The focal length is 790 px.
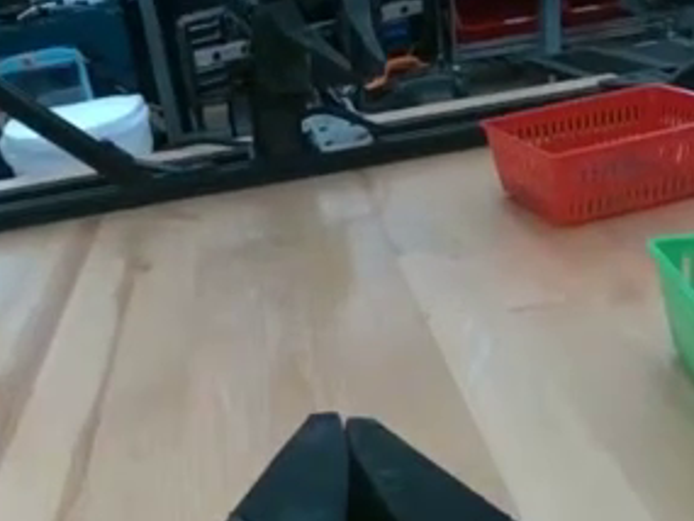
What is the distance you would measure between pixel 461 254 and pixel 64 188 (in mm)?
417

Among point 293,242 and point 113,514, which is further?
point 293,242

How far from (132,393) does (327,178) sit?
0.358m

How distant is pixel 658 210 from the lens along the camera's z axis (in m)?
0.571

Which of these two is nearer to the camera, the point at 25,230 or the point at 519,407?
the point at 519,407

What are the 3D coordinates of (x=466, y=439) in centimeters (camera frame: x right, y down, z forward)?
(5.3, 8.2, 36.1)

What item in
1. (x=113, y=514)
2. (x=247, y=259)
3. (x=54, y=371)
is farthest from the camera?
(x=247, y=259)

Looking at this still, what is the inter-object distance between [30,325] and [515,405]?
33.6cm

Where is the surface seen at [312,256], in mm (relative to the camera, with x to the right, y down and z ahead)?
(-26, -2, 575)

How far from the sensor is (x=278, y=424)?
38.7 cm

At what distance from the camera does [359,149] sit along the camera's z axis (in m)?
0.744

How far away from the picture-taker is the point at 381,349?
1.453 ft

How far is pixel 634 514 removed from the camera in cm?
30.8

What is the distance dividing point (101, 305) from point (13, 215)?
0.799 ft

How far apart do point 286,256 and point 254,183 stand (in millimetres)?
179

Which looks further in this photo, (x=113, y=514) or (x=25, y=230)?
(x=25, y=230)

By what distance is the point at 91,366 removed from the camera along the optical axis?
46.4cm

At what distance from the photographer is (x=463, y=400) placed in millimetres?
390

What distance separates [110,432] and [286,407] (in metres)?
0.093

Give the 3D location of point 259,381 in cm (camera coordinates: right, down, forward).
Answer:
(-4.9, 6.6, 42.8)

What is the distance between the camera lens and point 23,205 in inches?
28.80

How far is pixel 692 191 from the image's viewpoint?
0.574 m

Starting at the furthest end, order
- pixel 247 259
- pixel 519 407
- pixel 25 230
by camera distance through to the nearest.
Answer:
pixel 25 230
pixel 247 259
pixel 519 407
